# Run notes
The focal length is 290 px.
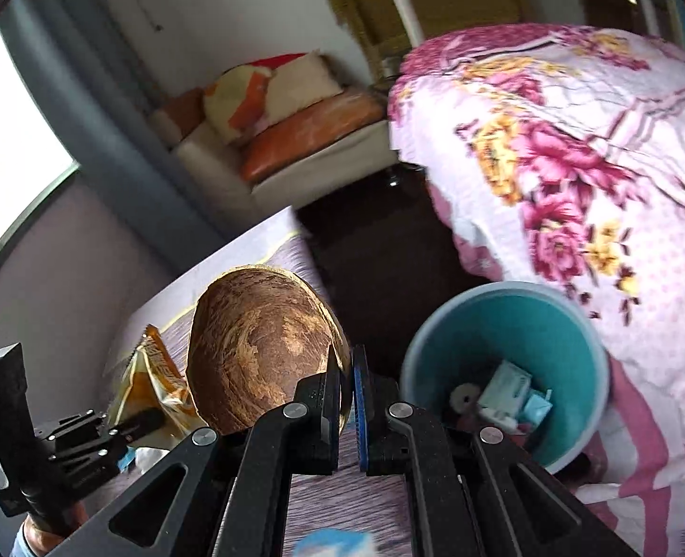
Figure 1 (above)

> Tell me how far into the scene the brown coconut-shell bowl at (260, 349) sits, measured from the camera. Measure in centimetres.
Depth: 15.7 centimetres.
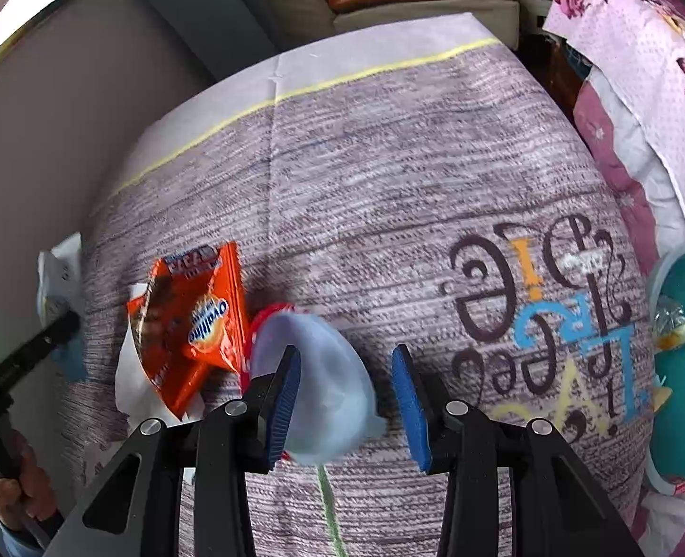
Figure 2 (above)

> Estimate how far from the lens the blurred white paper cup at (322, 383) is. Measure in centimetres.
Somewhere near 12.2 centimetres.
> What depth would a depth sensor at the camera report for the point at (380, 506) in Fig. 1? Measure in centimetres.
Maybe 18.2 centimetres.
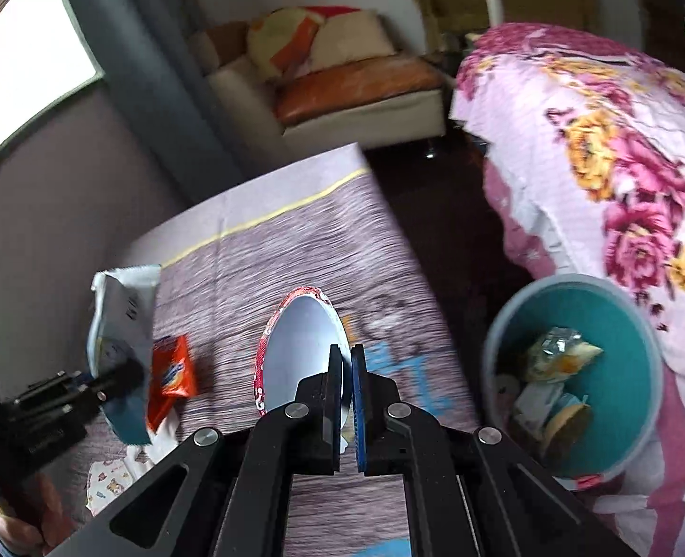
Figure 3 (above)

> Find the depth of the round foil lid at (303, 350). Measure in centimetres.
Maybe 13.2 centimetres.
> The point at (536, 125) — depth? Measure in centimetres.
Roughly 33.7 centimetres.
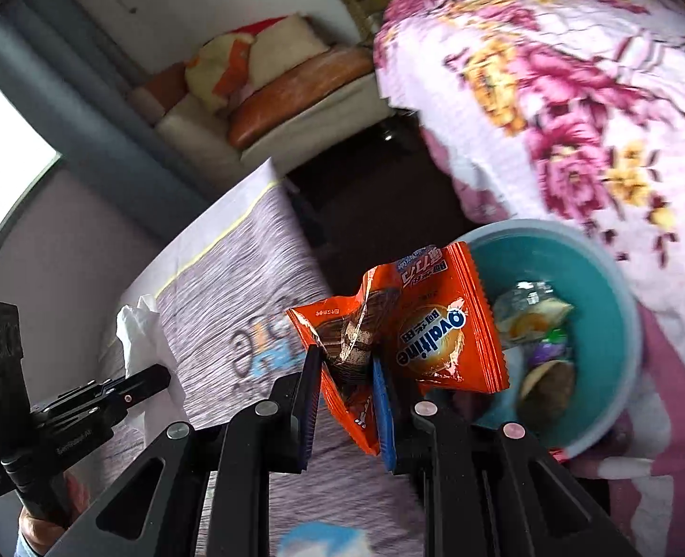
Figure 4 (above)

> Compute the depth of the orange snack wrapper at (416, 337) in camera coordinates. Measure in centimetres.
About 11.8 centimetres from the camera.
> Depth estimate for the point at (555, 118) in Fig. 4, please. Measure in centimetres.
Estimated at 18.3 centimetres.
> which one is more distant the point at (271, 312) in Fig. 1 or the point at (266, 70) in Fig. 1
The point at (266, 70) in Fig. 1 lies farther out.
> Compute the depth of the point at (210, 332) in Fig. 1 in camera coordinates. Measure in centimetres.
15.0 centimetres, roughly.
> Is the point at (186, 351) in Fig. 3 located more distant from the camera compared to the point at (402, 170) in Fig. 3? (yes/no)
no
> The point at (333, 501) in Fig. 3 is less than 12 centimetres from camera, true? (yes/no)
no
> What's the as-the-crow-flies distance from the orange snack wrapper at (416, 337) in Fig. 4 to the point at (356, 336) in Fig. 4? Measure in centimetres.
The distance is about 2.9 centimetres.
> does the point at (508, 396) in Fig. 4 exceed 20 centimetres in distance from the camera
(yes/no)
yes
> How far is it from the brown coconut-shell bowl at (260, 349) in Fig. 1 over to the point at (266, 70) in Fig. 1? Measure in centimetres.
The distance is about 161.8 centimetres.
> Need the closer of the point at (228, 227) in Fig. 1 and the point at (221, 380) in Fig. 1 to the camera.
The nearer one is the point at (221, 380) in Fig. 1.
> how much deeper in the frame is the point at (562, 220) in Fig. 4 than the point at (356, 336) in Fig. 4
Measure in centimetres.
By about 13.3 centimetres.
